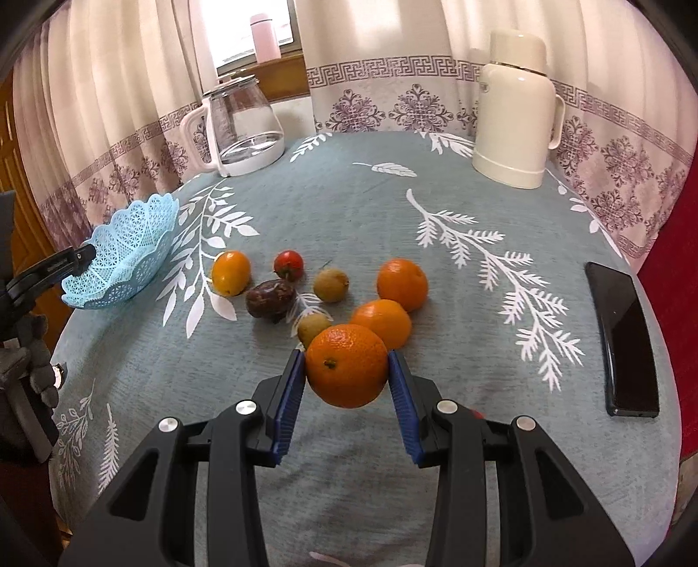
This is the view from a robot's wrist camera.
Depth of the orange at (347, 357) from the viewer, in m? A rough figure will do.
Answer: It's roughly 0.11 m from the lens.
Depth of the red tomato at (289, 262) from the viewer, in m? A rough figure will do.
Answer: It's roughly 0.23 m from the lens.
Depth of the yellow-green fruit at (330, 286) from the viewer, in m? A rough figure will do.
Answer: It's roughly 0.20 m from the lens.
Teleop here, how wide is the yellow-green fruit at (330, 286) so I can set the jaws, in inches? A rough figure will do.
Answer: 1 in
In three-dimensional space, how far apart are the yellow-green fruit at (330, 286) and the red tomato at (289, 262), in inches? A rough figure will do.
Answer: Just about 2 in.
